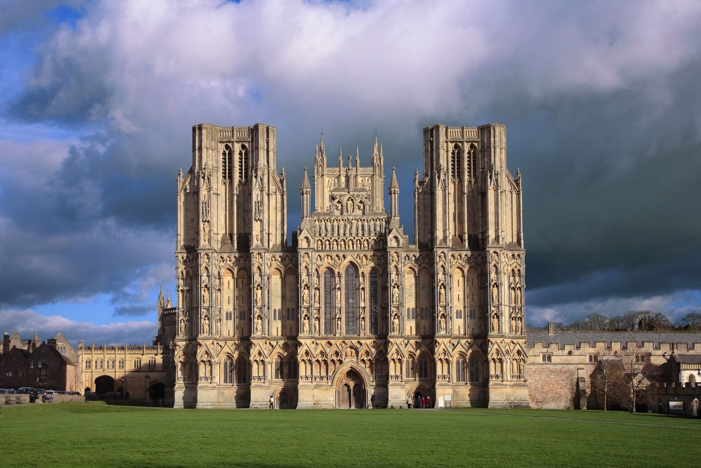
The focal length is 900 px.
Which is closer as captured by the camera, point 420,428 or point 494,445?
point 494,445

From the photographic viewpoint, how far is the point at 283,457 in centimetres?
3209

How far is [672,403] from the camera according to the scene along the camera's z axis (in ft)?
238

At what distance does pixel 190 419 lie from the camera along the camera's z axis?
56844 mm

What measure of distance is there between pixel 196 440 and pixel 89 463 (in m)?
8.26

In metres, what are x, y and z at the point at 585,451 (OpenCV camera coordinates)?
(8.98, 8.31, 34.62)

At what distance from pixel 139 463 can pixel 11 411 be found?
38.3m

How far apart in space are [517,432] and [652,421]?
17632mm

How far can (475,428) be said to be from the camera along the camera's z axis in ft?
158

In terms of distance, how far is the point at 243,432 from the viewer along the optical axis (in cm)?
4353

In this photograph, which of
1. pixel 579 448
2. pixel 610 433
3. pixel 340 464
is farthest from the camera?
pixel 610 433

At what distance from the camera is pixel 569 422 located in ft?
181

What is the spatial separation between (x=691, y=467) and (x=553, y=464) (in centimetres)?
452

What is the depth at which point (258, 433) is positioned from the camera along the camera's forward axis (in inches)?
1702

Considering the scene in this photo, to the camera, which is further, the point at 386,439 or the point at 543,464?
the point at 386,439

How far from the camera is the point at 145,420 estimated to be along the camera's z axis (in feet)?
186

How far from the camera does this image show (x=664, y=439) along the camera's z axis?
40188 mm

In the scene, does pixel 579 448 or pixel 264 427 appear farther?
pixel 264 427

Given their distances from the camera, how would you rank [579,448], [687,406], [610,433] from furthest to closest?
[687,406] → [610,433] → [579,448]

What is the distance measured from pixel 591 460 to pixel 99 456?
17.5 metres

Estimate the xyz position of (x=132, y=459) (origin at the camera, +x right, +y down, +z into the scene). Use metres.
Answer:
(-7.59, 7.85, 31.53)

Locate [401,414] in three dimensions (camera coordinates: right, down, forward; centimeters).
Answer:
(387, 1374, 6912)

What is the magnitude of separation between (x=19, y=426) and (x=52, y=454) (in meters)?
17.2
